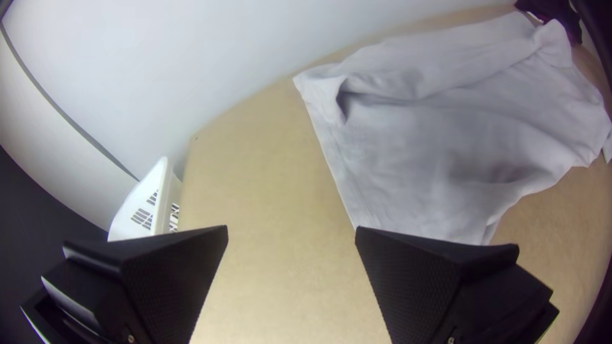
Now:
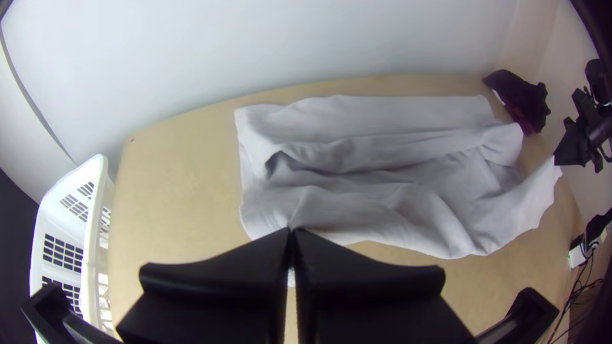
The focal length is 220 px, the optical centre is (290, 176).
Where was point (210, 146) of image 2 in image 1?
[275, 115]
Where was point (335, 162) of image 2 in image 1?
[407, 88]
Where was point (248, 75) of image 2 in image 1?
[297, 55]
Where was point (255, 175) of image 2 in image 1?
[329, 123]
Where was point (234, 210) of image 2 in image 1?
[313, 161]
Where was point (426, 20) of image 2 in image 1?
out of view
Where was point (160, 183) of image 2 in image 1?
[229, 162]
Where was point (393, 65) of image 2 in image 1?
[429, 11]
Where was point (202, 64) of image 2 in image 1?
[248, 56]
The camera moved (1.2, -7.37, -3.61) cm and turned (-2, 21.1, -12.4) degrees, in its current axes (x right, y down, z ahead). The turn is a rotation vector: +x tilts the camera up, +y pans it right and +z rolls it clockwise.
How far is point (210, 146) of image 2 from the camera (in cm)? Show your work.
Same point in image 1: (275, 115)
Lens distortion: small
With the camera's turn undone = (275, 115) rotated by (2, -21.1, 12.4) degrees = (204, 89)
Disparity in y = 89 − 146 = -57 px
Pixels from centre = 89 − 176 = -87 px
Depth = (focal length × move down − pixels from centre × move ahead) ÷ disparity = (220 × (-7.37) − (-87) × (-3.61)) ÷ (-57) = (-1621.4 − 314.07) ÷ (-57) = -1935.47 ÷ (-57) = 34.0 cm
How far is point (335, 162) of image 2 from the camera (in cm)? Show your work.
Same point in image 1: (407, 88)
Lens distortion: too large to triangulate
Estimated depth ≈ 29.6 cm
